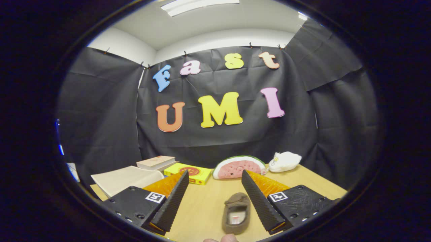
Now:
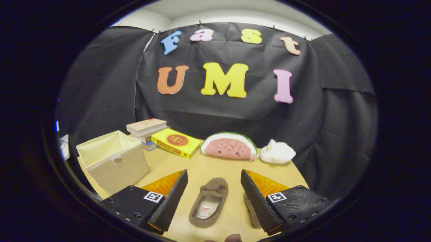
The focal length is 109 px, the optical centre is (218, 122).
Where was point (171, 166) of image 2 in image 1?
[191, 194]
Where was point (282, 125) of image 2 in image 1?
[282, 138]
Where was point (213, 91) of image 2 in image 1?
[212, 123]
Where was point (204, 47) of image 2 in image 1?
[195, 81]
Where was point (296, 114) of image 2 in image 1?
[292, 124]
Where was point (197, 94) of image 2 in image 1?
[197, 129]
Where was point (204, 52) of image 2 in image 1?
[196, 86]
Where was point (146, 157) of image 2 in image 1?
hidden
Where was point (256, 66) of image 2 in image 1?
[245, 90]
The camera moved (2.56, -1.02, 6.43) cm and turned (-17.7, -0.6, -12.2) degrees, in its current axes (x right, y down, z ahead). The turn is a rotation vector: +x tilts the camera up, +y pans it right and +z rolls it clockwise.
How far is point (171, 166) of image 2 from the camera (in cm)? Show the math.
In image 1: (191, 194)
Lens distortion: too large to triangulate
Depth ≈ 41.2 cm
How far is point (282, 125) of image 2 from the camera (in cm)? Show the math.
In image 1: (282, 138)
Lens distortion: too large to triangulate
Depth ≈ 76.9 cm
